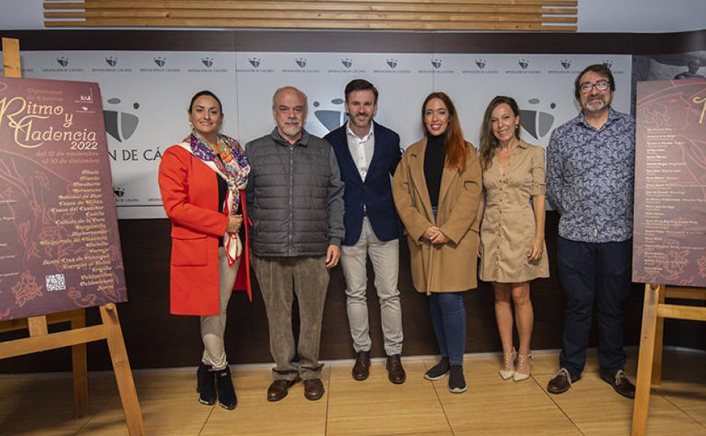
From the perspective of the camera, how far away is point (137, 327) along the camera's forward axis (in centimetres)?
354

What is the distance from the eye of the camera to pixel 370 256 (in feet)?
10.6

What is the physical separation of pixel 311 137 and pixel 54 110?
54.3 inches

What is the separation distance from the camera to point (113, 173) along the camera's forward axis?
11.6 feet

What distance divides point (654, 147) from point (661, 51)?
1.66 m

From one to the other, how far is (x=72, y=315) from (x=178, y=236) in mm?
793

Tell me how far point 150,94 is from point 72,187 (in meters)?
1.41

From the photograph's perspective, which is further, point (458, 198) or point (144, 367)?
point (144, 367)

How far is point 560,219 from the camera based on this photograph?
3079 millimetres

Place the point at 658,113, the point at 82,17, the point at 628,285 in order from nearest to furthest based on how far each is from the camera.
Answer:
the point at 658,113 < the point at 628,285 < the point at 82,17

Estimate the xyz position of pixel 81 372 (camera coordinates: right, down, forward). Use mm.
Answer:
(-1635, 927, 2957)

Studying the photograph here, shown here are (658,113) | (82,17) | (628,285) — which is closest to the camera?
(658,113)

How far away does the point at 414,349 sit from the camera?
366cm

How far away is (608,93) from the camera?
2.84 meters

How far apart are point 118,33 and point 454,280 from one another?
9.38 feet

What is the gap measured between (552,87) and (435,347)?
2.14 meters

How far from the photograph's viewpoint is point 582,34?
361 centimetres

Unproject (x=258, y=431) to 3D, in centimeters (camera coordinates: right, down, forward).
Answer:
(-52, 118, 271)

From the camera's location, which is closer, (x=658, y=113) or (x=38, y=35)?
(x=658, y=113)

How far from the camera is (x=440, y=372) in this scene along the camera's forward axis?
130 inches

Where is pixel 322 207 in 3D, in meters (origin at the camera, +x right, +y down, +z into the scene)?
(-0.19, -0.06, 3.02)

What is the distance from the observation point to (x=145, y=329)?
11.6 feet

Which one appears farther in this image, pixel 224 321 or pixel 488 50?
pixel 488 50
